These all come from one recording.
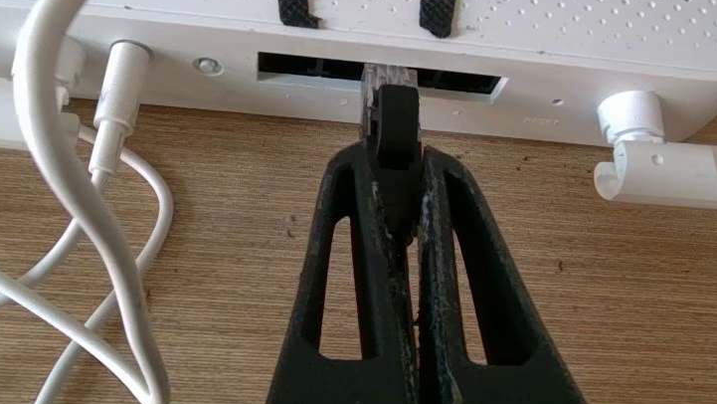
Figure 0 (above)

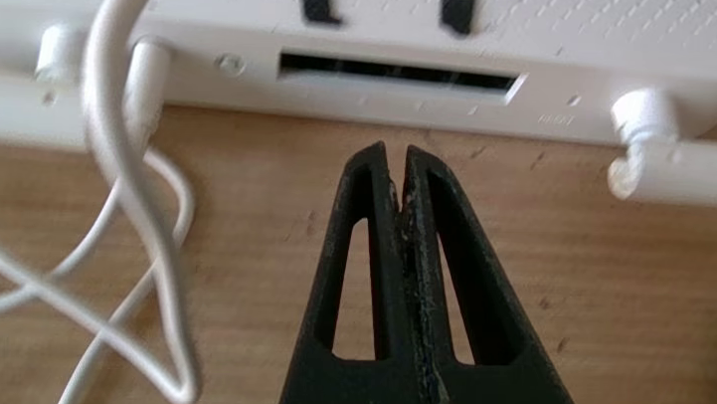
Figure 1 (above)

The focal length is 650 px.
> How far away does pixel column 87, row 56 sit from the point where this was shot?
138 mm
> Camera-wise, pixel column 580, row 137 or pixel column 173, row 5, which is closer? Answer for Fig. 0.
Pixel column 173, row 5
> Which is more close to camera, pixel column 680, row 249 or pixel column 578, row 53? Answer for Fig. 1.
Pixel column 578, row 53
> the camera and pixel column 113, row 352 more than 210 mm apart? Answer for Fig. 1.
No
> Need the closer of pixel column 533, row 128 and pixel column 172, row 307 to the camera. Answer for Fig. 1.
Pixel column 172, row 307
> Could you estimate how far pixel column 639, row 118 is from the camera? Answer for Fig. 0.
153 mm
